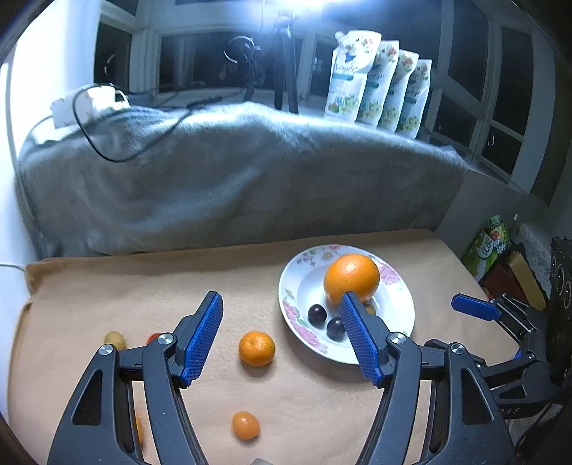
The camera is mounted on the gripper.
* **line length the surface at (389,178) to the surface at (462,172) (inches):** 8.5
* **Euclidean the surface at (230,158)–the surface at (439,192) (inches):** 15.7
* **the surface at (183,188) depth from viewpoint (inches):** 9.2
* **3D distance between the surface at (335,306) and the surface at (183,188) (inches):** 9.3
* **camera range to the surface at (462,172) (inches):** 13.1
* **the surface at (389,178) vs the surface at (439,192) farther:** surface at (439,192)
